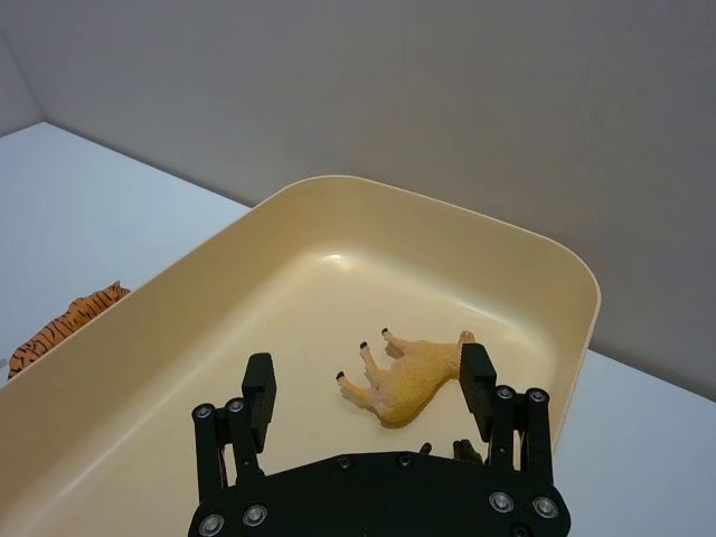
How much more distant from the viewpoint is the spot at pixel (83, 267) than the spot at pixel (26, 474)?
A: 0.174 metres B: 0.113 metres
A

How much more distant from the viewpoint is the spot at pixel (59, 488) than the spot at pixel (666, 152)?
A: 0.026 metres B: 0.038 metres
B

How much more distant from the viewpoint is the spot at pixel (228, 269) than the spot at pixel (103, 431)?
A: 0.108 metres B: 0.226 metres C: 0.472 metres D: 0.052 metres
D

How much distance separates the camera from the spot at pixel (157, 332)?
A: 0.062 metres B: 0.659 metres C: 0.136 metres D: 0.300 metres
D

